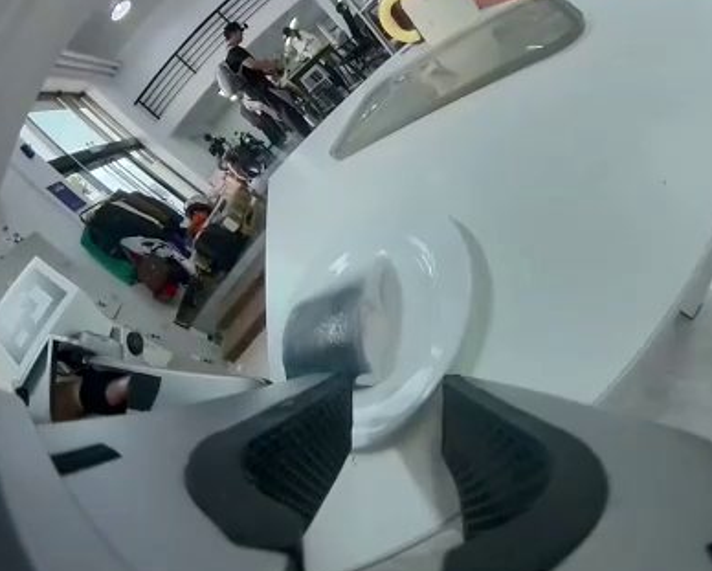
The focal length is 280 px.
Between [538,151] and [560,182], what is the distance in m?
0.037

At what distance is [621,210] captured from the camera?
9.6 centimetres

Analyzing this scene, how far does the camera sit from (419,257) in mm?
183

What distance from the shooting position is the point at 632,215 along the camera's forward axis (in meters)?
0.091

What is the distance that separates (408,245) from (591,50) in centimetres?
25.4

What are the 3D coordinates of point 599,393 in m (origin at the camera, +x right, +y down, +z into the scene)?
(0.091, 0.046, 0.082)

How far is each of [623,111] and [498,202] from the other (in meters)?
0.110

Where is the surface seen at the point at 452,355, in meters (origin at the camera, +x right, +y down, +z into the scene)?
(0.047, 0.036, 0.134)

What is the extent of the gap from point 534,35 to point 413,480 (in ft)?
1.418

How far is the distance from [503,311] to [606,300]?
0.159ft

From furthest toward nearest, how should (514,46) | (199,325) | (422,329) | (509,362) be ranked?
1. (199,325)
2. (514,46)
3. (422,329)
4. (509,362)

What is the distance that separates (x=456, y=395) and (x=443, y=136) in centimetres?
24.0

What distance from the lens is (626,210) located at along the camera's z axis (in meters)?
0.094

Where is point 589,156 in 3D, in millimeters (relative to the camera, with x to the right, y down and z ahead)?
(137, -73, 118)

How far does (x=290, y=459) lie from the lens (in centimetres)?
7.8

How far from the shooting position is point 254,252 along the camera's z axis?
8.652ft

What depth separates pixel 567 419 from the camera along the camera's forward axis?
6.2 centimetres

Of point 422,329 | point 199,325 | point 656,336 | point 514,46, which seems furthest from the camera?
point 199,325

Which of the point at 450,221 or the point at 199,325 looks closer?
the point at 450,221

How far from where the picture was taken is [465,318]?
0.138 metres

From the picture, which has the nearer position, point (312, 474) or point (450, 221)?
point (312, 474)

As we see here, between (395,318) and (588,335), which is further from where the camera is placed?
(395,318)

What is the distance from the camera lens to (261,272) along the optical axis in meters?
2.534
